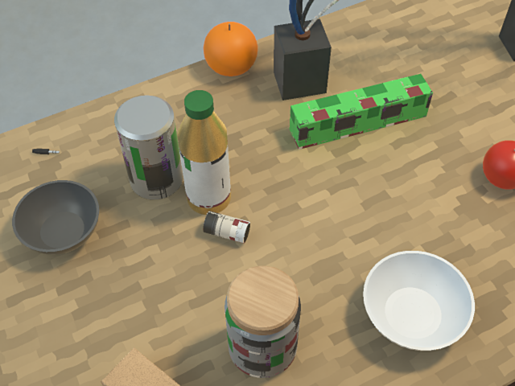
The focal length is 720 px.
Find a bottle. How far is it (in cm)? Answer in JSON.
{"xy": [204, 154], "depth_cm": 76.7}
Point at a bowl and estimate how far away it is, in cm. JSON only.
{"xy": [55, 217], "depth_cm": 85.7}
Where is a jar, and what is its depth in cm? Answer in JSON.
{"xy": [262, 321], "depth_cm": 65.3}
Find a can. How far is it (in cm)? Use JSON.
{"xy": [150, 146], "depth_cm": 78.8}
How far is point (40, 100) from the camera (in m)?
1.869
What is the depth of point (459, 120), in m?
0.946
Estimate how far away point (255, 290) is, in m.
0.671
